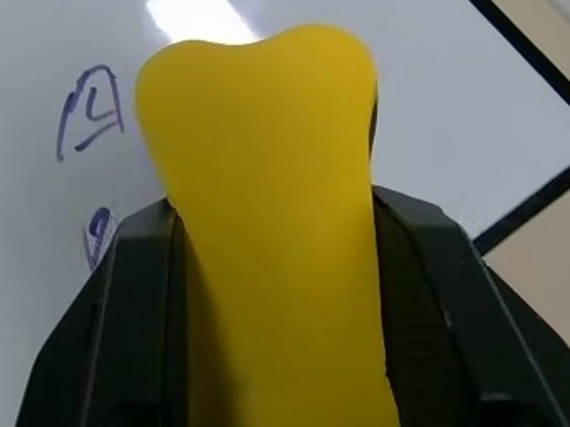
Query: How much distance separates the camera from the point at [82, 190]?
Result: ~197 millimetres.
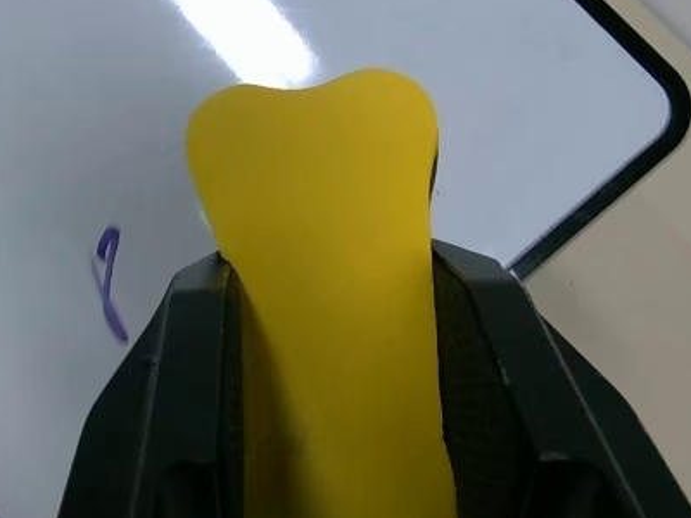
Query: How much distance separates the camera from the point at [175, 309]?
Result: ~78 millimetres.
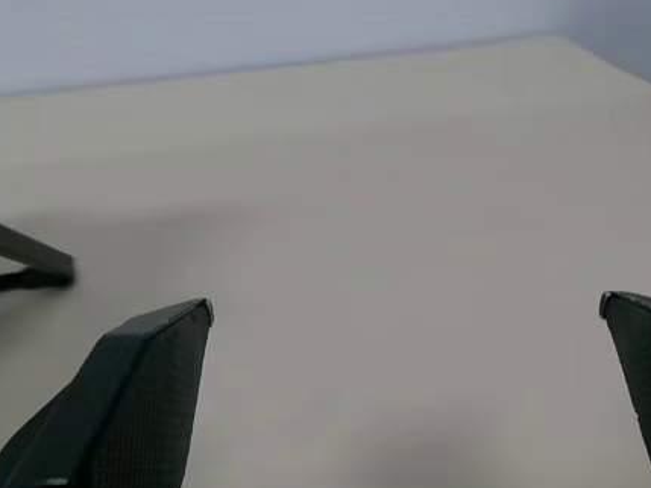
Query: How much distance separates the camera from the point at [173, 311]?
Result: ~93 millimetres.
